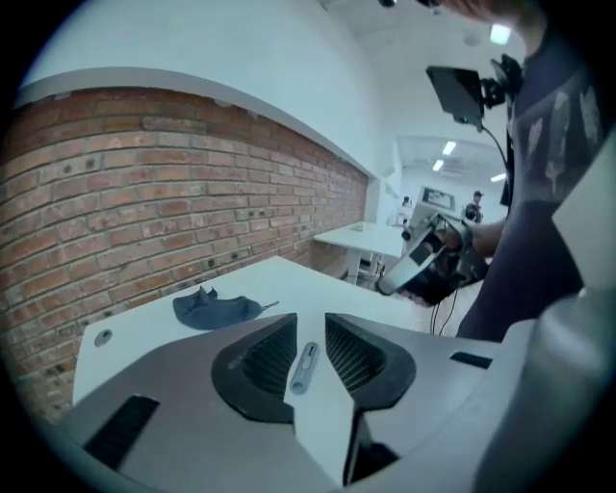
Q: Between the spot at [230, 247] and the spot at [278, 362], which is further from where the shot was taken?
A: the spot at [230, 247]
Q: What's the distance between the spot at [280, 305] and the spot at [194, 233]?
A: 0.399 m
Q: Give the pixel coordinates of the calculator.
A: not found
